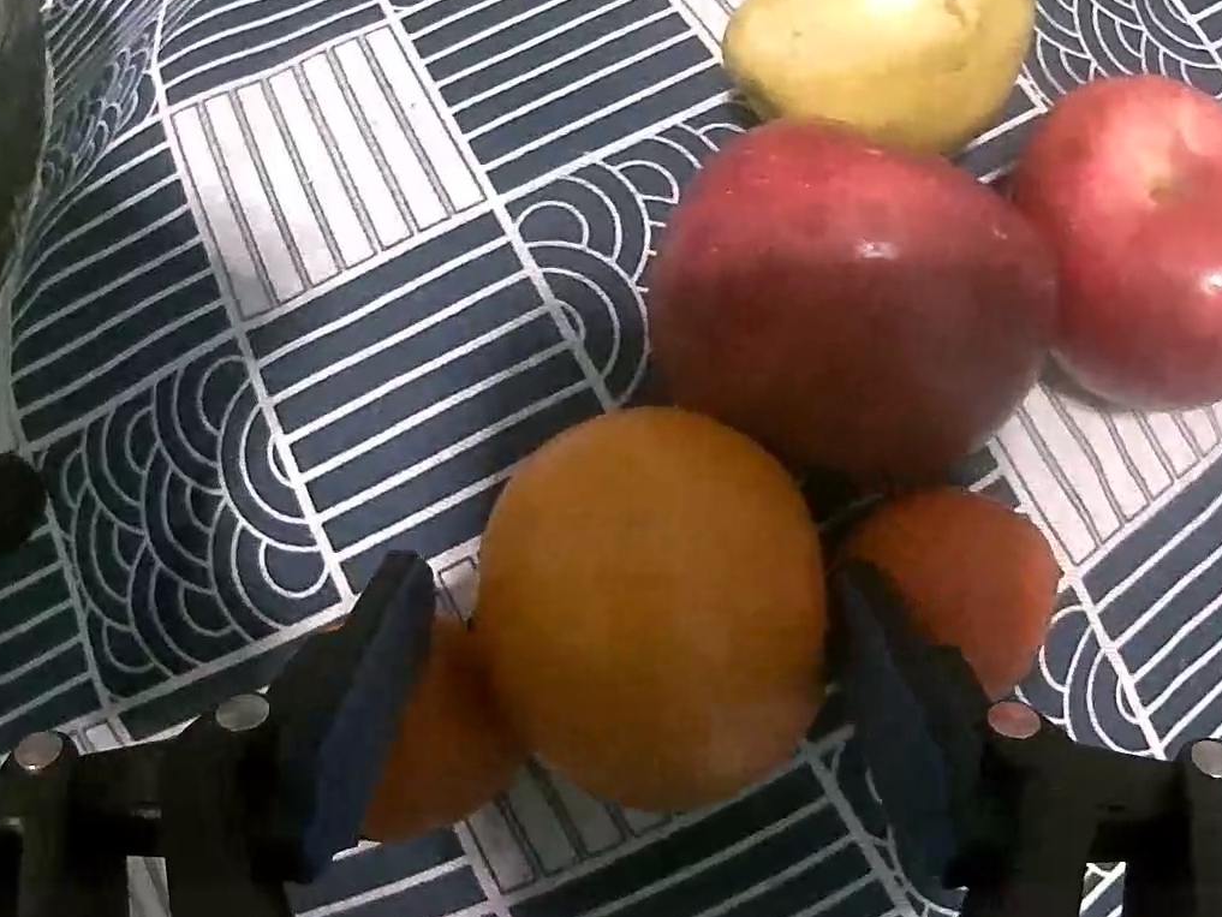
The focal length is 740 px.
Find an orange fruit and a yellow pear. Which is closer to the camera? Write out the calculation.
Orange fruit: at (650, 624), depth ≈ 8.4 cm
Yellow pear: at (890, 16), depth ≈ 12.5 cm
Comparison: 8.4 < 12.5
Answer: orange fruit
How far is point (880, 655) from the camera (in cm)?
8.6
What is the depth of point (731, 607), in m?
0.085
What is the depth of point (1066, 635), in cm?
13.9
